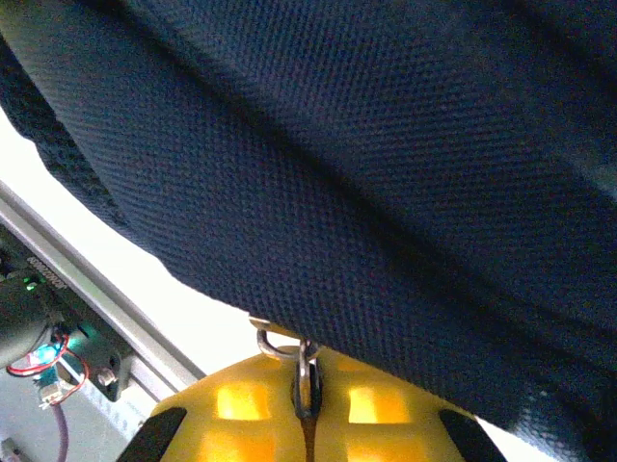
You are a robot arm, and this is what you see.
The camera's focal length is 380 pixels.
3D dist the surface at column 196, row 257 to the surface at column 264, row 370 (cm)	3
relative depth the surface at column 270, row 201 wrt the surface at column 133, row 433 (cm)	-26
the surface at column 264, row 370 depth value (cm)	8
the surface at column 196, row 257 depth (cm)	7
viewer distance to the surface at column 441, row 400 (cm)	7
